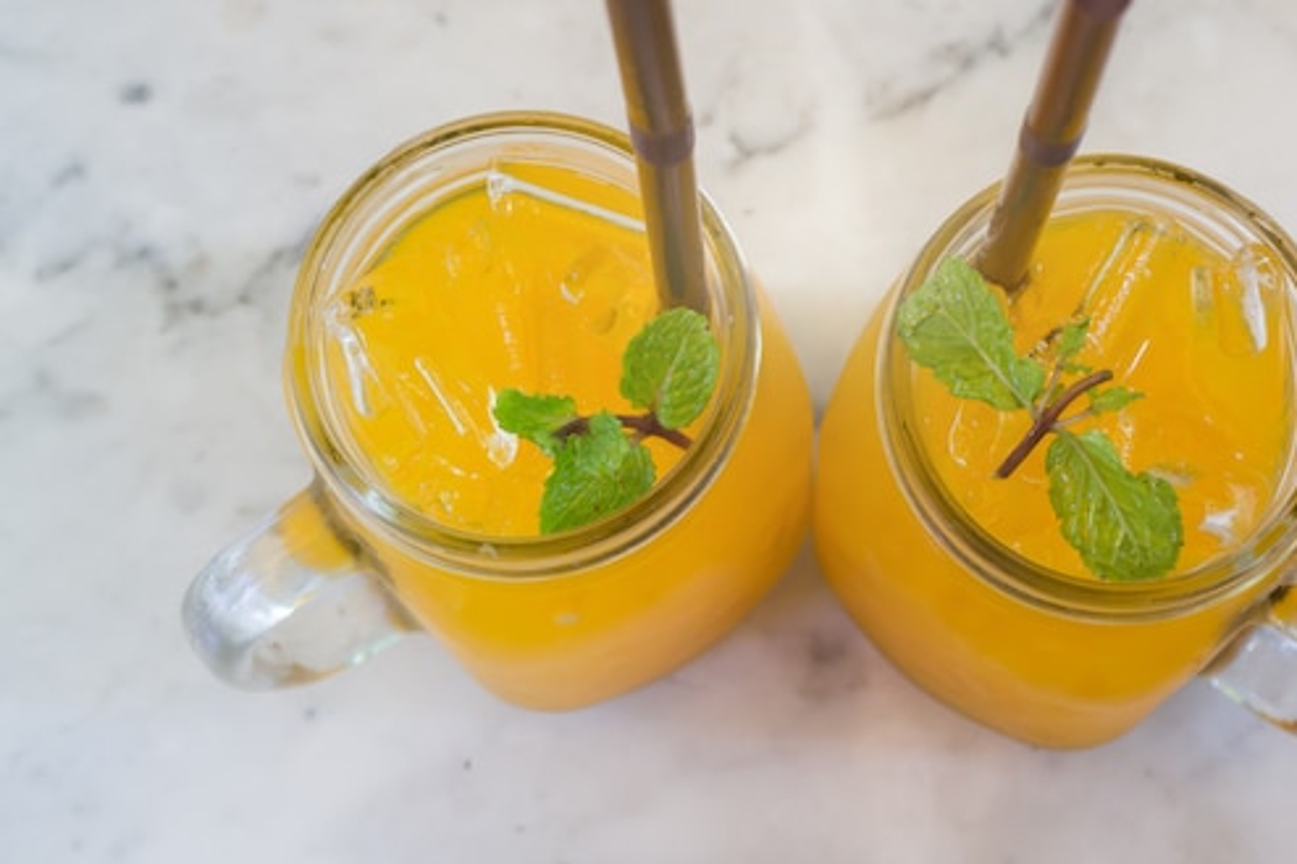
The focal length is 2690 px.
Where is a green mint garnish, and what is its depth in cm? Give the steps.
Position in the image: (1022, 384)
Edge pixels: (930, 277), (1169, 568)
Size in the image = √((1169 - 930)² + (568 - 277)²) = 377 px
True size ≈ 6.0 cm
Depth = focal length × true size / size in the image = 2690 × 6.0 / 377 = 42.8 cm
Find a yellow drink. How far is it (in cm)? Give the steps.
Position in the image: (555, 329)
Edge pixels: (408, 151), (665, 670)
Size in the image = √((665 - 408)² + (670 - 151)²) = 579 px
True size ≈ 10.0 cm
Depth = focal length × true size / size in the image = 2690 × 10.0 / 579 = 46.5 cm
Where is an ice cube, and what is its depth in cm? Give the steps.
Position in the image: (544, 195)
Edge pixels: (487, 182), (644, 224)
Size in the image = √((644 - 487)² + (224 - 182)²) = 163 px
True size ≈ 2.8 cm
Depth = focal length × true size / size in the image = 2690 × 2.8 / 163 = 46.2 cm
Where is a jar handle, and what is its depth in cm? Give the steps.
Position in the image: (290, 602)
Edge pixels: (185, 623), (384, 586)
Size in the image = √((384 - 185)² + (623 - 586)²) = 202 px
True size ≈ 3.6 cm
Depth = focal length × true size / size in the image = 2690 × 3.6 / 202 = 47.9 cm
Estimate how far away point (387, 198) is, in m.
0.46
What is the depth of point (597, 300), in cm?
46.8
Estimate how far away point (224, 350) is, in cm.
55.4
